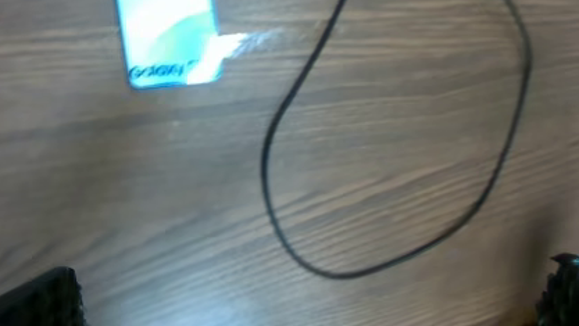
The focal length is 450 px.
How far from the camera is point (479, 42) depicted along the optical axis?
1.459 feet

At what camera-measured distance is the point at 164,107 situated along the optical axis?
0.376 meters

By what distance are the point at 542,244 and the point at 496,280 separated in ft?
0.229

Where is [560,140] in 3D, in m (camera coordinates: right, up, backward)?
(0.301, 0.025, -0.492)

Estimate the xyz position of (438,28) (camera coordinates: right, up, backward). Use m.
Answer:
(0.145, 0.132, -0.430)

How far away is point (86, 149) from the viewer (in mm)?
366

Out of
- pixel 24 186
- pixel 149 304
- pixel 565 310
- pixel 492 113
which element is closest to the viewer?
pixel 565 310

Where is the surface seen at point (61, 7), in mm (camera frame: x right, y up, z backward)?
(-176, 120, -344)

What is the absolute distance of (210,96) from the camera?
1.262ft

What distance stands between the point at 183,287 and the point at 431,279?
9.83 inches

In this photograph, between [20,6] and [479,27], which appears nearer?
[20,6]

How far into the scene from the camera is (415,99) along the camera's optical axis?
43.6 centimetres

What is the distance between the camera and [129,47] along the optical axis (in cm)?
35.4

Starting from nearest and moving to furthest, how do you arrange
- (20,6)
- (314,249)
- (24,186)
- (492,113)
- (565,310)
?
1. (565,310)
2. (20,6)
3. (24,186)
4. (314,249)
5. (492,113)

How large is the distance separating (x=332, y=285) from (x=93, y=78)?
0.284 meters

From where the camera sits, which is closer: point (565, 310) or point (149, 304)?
point (565, 310)

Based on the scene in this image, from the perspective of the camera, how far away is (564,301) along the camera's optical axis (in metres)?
0.087

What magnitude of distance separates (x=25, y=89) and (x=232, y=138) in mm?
165

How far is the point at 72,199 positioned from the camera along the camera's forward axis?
370 mm

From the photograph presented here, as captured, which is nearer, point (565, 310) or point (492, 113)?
point (565, 310)

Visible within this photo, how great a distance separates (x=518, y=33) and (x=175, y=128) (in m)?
0.359

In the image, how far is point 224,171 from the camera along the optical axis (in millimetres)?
399

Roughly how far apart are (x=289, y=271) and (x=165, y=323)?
0.386ft
